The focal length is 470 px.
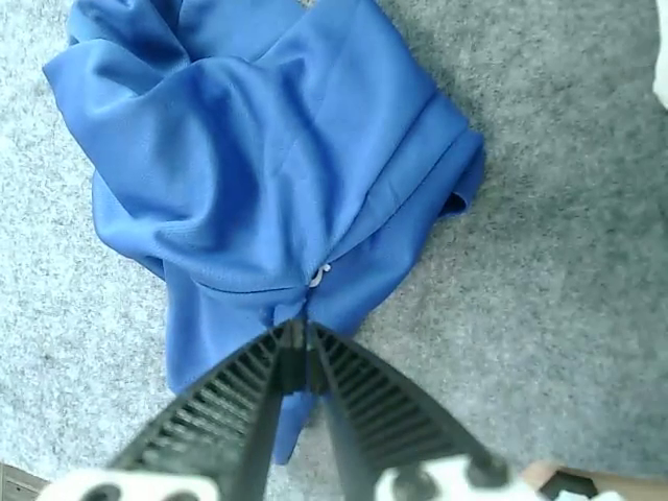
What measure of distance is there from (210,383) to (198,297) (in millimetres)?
118

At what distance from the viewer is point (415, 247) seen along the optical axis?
18.7cm

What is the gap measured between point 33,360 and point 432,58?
284 millimetres

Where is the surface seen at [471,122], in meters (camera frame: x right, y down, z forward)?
(0.059, -0.055, 0.200)

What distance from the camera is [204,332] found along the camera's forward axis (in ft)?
0.728

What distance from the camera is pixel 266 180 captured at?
0.616 ft

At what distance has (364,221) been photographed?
178 mm

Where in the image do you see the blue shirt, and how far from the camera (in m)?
(262, 168), 0.190 m

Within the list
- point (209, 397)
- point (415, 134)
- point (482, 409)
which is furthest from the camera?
point (482, 409)

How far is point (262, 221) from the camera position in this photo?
7.19 inches

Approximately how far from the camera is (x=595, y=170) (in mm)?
187

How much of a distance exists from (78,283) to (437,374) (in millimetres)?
207

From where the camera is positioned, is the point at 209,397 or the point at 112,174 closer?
the point at 209,397

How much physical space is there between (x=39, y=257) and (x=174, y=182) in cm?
15.9

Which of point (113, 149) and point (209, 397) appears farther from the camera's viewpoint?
point (113, 149)

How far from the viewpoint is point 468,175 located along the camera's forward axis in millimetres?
188

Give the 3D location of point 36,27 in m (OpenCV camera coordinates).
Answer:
(-0.172, -0.130, 0.272)

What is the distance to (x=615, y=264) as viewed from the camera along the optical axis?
7.34 inches
